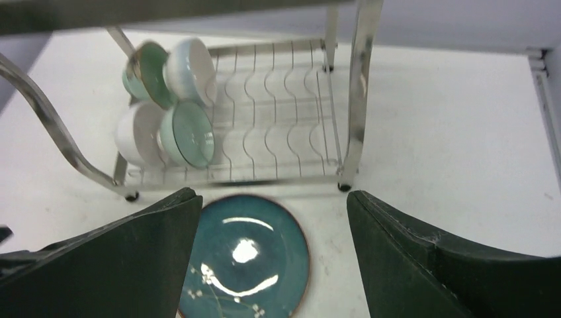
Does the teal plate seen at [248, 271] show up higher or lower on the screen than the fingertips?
lower

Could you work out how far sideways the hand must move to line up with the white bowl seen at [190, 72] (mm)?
136mm left

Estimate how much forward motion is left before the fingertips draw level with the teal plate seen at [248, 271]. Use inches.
2.7in

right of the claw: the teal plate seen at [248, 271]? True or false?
false

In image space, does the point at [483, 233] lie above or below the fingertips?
below

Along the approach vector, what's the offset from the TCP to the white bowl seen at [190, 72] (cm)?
31.4cm

